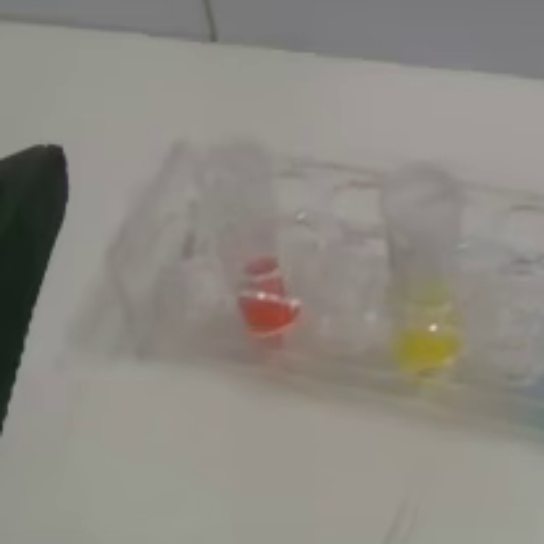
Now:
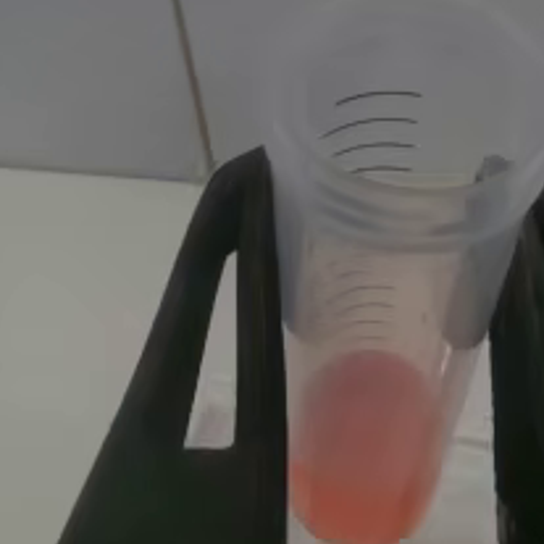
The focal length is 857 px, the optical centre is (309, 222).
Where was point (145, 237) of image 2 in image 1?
[154, 78]
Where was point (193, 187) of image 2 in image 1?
[193, 47]
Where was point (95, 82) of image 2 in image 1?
out of view
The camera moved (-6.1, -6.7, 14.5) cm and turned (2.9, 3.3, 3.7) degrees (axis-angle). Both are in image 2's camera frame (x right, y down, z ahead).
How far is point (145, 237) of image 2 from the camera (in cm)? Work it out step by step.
In image 1: (154, 78)
Lens distortion: small
With the camera's turn undone = (154, 78) rotated by (-2.9, -3.3, -3.7) degrees = (96, 133)
Parallax in y = 133 − 237 = -104 px
Pixels from centre = 133 − 222 = -89 px
Depth = (focal length × move down − pixels from centre × move ahead) ÷ parallax = (857 × (-6.7) − (-89) × 14.5) ÷ (-104) = (-5741.9 − (-1290.5)) ÷ (-104) = -4451.4 ÷ (-104) = 42.8 cm
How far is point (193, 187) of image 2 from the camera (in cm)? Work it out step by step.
In image 1: (193, 47)
Lens distortion: small
With the camera's turn undone = (193, 47) rotated by (-2.9, -3.3, -3.7) degrees = (134, 100)
Parallax in y = 100 − 187 = -87 px
Pixels from centre = 100 − 222 = -122 px
Depth = (focal length × move down − pixels from centre × move ahead) ÷ parallax = (857 × (-6.7) − (-122) × 14.5) ÷ (-87) = (-5741.9 − (-1769)) ÷ (-87) = -3972.9 ÷ (-87) = 45.7 cm
